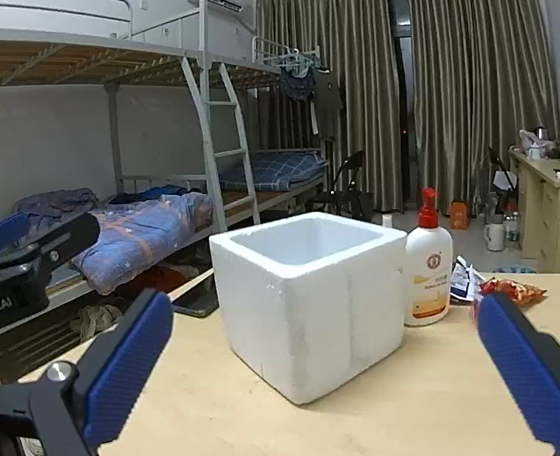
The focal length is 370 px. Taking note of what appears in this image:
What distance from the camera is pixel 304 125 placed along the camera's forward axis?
400.5 centimetres

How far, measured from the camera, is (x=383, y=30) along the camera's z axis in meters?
3.312

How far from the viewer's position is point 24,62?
4.589 feet

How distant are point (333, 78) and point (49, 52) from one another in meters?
2.907

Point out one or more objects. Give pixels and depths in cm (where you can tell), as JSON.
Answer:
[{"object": "white lotion bottle", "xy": [428, 266], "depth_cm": 46.2}, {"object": "red snack packet", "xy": [512, 290]}, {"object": "blue-white packet", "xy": [461, 281], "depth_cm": 54.7}]

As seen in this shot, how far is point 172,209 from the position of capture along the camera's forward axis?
1765 millimetres

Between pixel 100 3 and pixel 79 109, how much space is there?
87.1 cm

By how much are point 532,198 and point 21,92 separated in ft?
11.453

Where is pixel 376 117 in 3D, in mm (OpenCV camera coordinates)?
(993, -1142, 3615)

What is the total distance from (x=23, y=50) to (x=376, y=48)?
328.7cm

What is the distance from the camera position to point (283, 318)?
336 millimetres

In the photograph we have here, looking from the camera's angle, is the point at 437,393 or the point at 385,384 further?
the point at 385,384

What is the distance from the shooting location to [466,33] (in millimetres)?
2924

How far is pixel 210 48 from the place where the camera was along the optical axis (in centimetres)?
340.1

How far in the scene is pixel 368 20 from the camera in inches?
131.88

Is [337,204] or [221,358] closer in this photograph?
[221,358]

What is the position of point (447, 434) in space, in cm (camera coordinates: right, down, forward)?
(15.4, 20.7, 29.0)

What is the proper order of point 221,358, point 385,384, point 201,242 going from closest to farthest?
point 385,384 < point 221,358 < point 201,242
